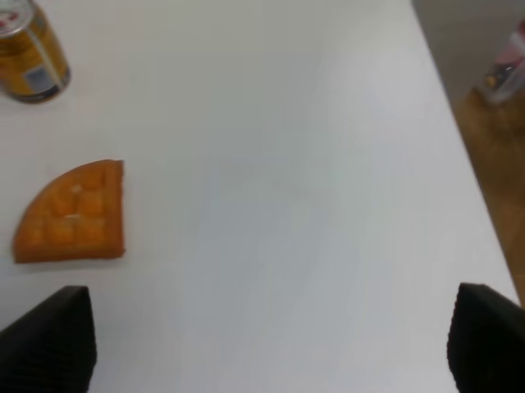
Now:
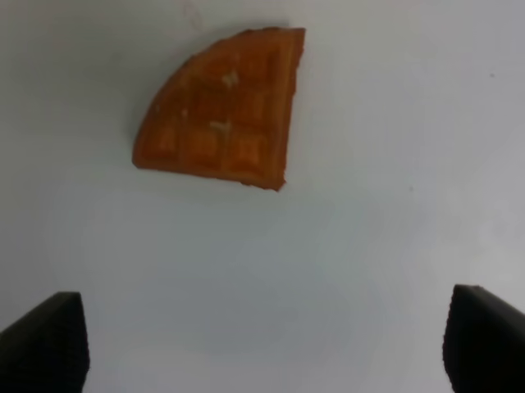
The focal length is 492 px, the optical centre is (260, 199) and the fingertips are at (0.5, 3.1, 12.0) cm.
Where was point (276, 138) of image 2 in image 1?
[113, 219]
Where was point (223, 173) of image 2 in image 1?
[78, 245]
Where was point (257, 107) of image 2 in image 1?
[97, 203]
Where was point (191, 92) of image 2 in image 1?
[50, 200]
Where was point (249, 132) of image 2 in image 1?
[94, 217]
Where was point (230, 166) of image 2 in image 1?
[82, 240]
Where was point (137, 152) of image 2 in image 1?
[15, 246]
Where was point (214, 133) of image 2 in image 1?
[69, 222]
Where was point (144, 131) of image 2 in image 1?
[22, 230]
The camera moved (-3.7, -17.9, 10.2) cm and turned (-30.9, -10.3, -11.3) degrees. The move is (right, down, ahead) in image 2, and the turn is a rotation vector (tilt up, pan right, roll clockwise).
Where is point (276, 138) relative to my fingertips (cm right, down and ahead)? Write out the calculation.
In image 1: (113, 219)
Lens distortion: small
With the camera's turn undone = (113, 219) rotated by (30.9, 10.3, 11.3) degrees = (220, -88)
Parallax in y = -88 - 138 = -226 px
Pixels from centre = -88 - 199 = -287 px
Depth = (focal length × move down - pixels from centre × move ahead) / parallax = (492 × (-17.9) - (-287) × 10.2) / (-226) = (-8806.8 - (-2927.4)) / (-226) = -5879.4 / (-226) = 26.0 cm
Right of the camera = (x - centre x) × depth / focal length = (276 - 260) × 26.0 / 492 = 0.8 cm
Down from the camera = (y - centre y) × depth / focal length = (138 - 199) × 26.0 / 492 = -3.2 cm
Offset = (right, down, depth) - fingertips = (0.8, -3.2, 26.0) - (0.5, 3.1, 12.0) = (0.3, -6.3, 14.0) cm
Would closing now pinch that exact spot? no
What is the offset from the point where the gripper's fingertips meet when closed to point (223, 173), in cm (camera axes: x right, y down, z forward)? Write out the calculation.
In image 1: (78, 245)
Lens distortion: small
With the camera's turn undone = (78, 245) rotated by (30.9, 10.3, 11.3) degrees = (181, -63)
Parallax in y = -63 - 173 = -236 px
Pixels from centre = -63 - 199 = -262 px
Depth = (focal length × move down - pixels from centre × move ahead) / parallax = (492 × (-17.9) - (-262) × 10.2) / (-236) = (-8806.8 - (-2672.4)) / (-236) = -6134.4 / (-236) = 26.0 cm
Right of the camera = (x - centre x) × depth / focal length = (223 - 260) × 26.0 / 492 = -2.0 cm
Down from the camera = (y - centre y) × depth / focal length = (173 - 199) × 26.0 / 492 = -1.4 cm
Offset = (right, down, depth) - fingertips = (-2.0, -1.4, 26.0) - (0.5, 3.1, 12.0) = (-2.5, -4.5, 14.0) cm
Would closing now pinch that exact spot? no
